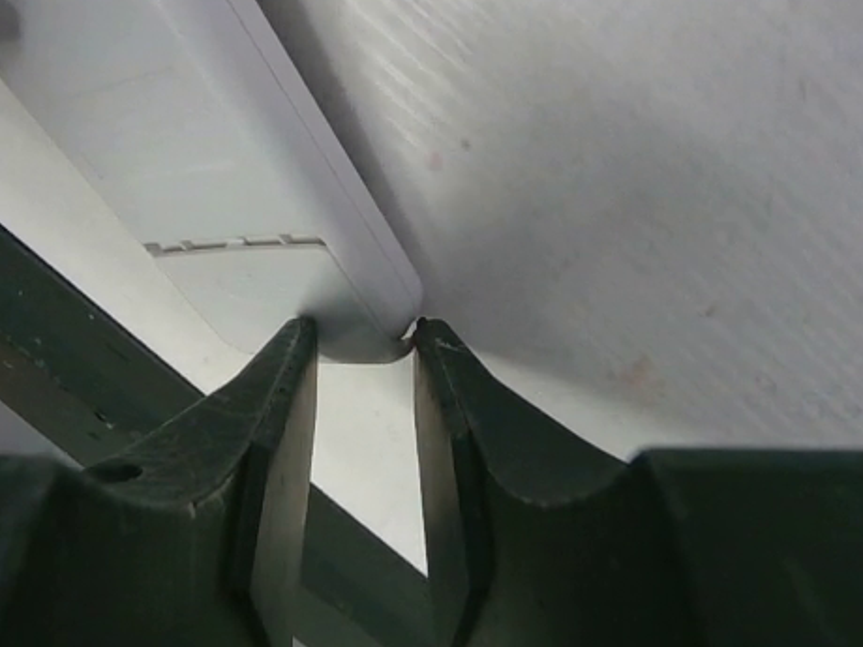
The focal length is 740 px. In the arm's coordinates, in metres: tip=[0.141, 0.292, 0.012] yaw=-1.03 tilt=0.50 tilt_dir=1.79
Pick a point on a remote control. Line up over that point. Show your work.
Remote control: pixel (100, 74)
Spot straight below the gripper: (364, 332)
Gap right in the picture ~ -0.041 m
Gap up in the picture ~ 0.054 m
Picture right, in the arm's axes = (cos(yaw), sin(yaw)) = (cos(-1.03), sin(-1.03)) = (0.515, -0.857)
Picture up, in the arm's axes = (-sin(yaw), cos(yaw)) = (0.857, 0.515)
Move = gap right * picture right + gap up * picture up = -0.041 * (0.515, -0.857) + 0.054 * (0.857, 0.515) = (0.025, 0.063) m
New position = tip + move = (0.141, 0.292) + (0.025, 0.063) = (0.166, 0.355) m
Distance to move = sqrt(0.025**2 + 0.063**2) = 0.068 m
Lined up to begin with (within 0.02 m)? 0.068 >= 0.02, so no
